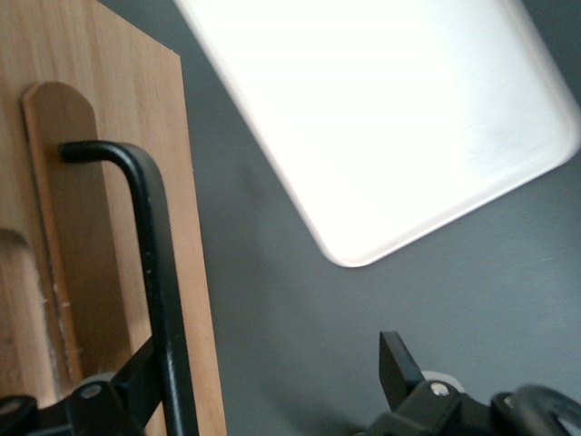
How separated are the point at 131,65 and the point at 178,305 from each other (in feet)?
0.487

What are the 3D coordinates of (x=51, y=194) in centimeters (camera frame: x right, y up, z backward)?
(-9.0, 0.9, -12.8)

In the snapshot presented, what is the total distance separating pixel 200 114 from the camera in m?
0.406

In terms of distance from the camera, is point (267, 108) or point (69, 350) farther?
point (267, 108)

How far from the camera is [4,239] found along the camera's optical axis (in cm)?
11.9

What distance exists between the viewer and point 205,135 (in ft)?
1.340

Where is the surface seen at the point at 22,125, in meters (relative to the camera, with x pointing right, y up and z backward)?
(-0.098, 0.033, -0.124)

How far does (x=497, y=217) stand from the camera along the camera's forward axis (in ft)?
1.195

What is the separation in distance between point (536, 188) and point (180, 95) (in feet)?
1.150

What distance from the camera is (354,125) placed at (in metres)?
0.376

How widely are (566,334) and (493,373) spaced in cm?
8.6

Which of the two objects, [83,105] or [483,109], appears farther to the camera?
[483,109]

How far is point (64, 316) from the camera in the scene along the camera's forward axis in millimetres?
129

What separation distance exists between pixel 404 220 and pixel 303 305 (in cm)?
15.4

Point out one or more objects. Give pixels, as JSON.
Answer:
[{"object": "black wire handle", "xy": [154, 245]}]

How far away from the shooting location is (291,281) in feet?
1.367

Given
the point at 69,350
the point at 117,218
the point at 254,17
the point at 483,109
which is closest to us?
the point at 69,350

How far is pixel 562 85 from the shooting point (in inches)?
13.20
